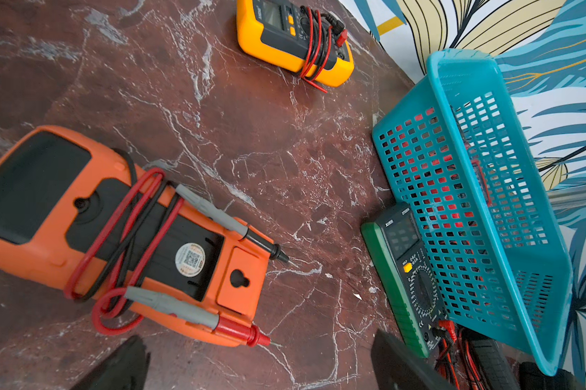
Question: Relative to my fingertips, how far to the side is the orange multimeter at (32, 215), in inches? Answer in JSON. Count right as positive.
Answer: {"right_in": -4.4}

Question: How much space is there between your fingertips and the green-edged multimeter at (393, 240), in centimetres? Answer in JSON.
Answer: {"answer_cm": 25.3}

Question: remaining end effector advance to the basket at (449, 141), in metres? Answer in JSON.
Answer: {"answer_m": 0.196}

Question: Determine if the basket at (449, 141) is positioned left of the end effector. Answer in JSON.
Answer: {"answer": false}

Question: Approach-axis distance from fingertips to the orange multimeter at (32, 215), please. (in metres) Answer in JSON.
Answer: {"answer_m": 0.040}

